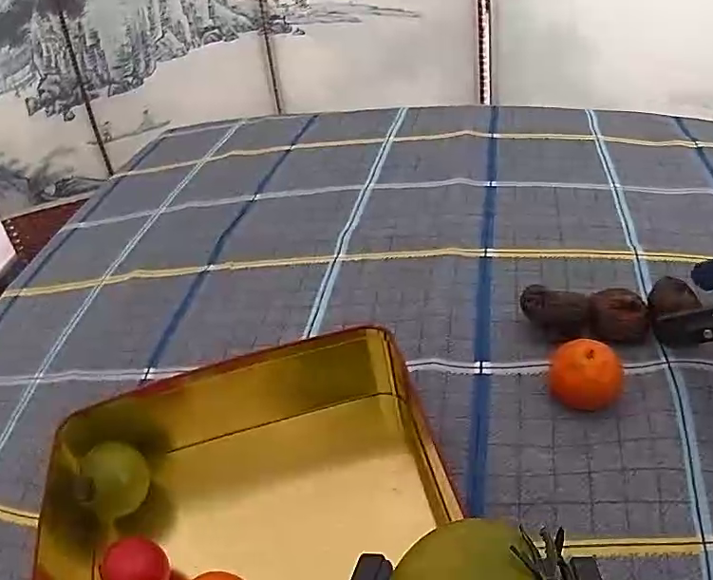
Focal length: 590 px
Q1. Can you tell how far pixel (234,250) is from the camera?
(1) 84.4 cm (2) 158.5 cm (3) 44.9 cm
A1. 3

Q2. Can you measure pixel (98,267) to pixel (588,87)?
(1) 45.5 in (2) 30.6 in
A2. 2

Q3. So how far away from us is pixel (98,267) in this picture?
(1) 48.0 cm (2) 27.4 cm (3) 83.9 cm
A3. 1

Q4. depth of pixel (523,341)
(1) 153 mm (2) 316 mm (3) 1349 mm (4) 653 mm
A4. 2

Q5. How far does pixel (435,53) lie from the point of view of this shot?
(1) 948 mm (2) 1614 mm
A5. 1

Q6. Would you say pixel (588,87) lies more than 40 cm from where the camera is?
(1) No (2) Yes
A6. 2

